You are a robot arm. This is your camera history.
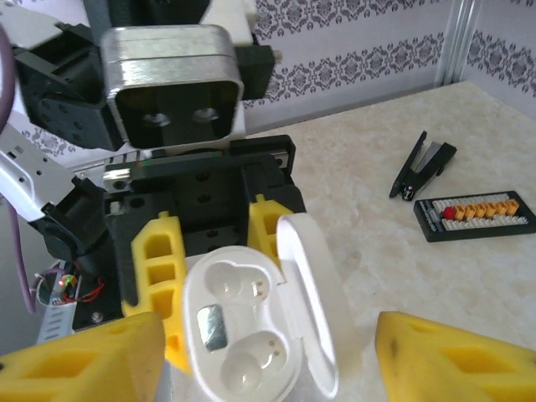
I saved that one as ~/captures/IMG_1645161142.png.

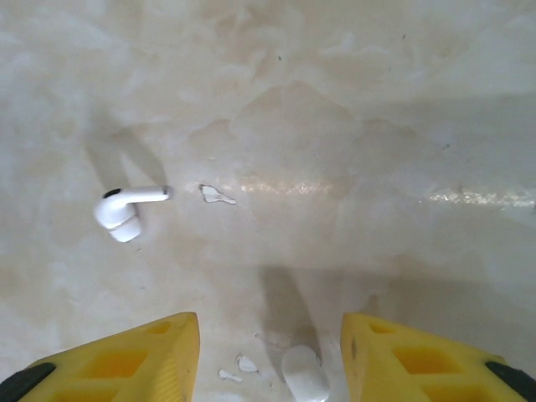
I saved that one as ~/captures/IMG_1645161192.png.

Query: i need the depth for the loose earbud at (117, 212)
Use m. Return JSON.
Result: {"answer_m": 0.135}
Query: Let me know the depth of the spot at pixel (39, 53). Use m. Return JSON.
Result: {"answer_m": 0.156}
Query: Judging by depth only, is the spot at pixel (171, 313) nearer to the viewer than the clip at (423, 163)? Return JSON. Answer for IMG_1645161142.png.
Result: {"answer": true}
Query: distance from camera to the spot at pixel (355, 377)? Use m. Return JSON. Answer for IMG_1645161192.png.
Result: {"answer_m": 0.082}
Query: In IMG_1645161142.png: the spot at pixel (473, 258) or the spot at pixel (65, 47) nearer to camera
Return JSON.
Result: {"answer": "spot at pixel (65, 47)"}
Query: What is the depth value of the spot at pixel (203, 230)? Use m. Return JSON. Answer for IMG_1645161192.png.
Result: {"answer_m": 0.138}
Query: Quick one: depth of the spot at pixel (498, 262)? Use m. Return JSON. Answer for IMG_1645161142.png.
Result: {"answer_m": 0.417}
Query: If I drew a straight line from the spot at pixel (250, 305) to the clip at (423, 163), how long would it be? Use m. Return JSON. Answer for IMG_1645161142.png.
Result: {"answer_m": 0.497}
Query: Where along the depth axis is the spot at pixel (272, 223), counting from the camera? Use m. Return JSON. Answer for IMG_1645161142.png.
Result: {"answer_m": 0.151}
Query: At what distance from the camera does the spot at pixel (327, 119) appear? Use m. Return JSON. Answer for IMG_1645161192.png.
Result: {"answer_m": 0.121}
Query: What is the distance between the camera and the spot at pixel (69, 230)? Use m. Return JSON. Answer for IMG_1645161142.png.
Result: {"answer_m": 0.380}
